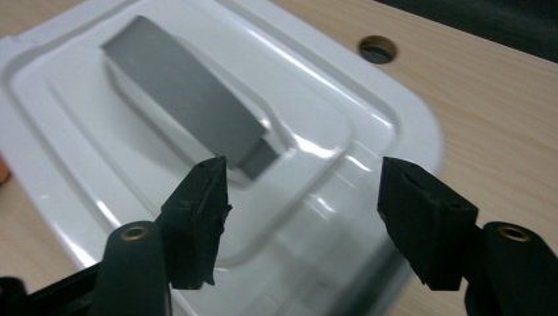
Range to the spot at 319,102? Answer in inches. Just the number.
10.0
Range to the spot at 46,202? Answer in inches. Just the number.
7.7
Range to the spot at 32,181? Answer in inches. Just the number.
7.9
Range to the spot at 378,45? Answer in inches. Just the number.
14.1
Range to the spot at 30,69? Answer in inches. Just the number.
10.1
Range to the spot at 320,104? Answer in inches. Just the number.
10.0
